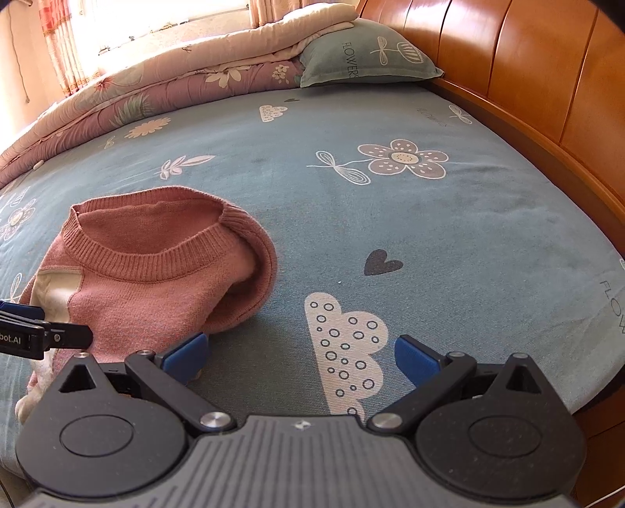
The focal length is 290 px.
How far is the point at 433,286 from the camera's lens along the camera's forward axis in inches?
10.73

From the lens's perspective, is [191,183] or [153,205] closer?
[153,205]

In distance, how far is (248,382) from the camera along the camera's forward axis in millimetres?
230

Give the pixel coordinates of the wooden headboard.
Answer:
(527,70)

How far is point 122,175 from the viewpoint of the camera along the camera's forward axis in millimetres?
510

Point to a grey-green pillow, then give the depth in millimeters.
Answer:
(367, 54), 657 millimeters

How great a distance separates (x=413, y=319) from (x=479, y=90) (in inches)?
27.20

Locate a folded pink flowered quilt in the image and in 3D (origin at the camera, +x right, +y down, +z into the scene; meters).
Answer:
(156, 90), at (-0.490, -0.598, 0.747)

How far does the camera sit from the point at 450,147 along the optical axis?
0.473 m

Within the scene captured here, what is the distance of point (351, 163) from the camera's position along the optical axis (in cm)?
44.1

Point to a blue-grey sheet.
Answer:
(312, 211)

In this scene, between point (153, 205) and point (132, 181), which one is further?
point (132, 181)

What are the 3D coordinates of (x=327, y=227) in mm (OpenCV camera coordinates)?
(29, -49, 342)

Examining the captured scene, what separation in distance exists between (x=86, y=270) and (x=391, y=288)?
11.42 inches

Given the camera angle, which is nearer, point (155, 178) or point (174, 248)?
point (174, 248)

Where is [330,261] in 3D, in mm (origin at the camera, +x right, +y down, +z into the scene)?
(30, -8, 308)

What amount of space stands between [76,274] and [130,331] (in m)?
0.104

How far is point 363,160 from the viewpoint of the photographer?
1.469 feet

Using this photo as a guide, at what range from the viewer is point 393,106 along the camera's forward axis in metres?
0.634

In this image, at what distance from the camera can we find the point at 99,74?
1581 millimetres

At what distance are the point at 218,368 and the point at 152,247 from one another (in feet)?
0.389
